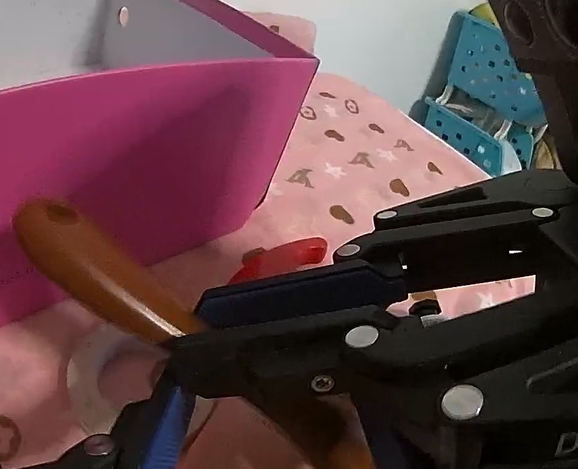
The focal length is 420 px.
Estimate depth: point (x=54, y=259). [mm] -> Depth: 98 millimetres.
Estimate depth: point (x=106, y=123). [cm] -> That's 12.0 centimetres.
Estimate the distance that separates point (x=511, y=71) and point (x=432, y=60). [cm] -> 17.0 centimetres or so.
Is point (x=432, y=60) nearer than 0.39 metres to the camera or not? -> No
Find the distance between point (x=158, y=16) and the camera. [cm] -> 25.1 centimetres from the camera.
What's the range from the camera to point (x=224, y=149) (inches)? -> Looks like 6.8 inches.
